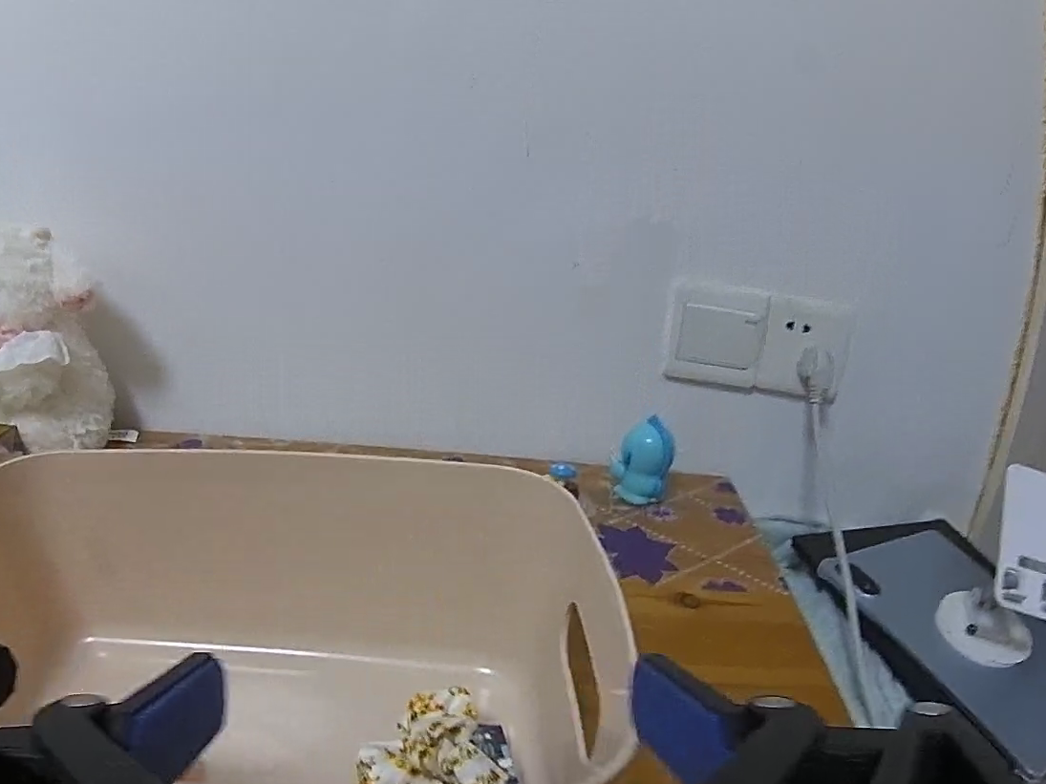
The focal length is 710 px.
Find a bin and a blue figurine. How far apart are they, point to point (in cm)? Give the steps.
Bin: at (271, 497), depth ≈ 34.5 cm
Blue figurine: at (644, 464), depth ≈ 55.6 cm
Offset in the image plane ≈ 24.7 cm
Depth offset = 55.6 − 34.5 = 21.1 cm
Distance = √(offset in the image plane² + depth offset²) = √(24.7² + 21.1²) = 32.5 cm
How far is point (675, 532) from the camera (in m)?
0.53
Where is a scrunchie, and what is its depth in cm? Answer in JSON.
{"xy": [434, 751], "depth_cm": 29.5}
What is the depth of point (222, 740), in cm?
31.9
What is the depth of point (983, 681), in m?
0.41
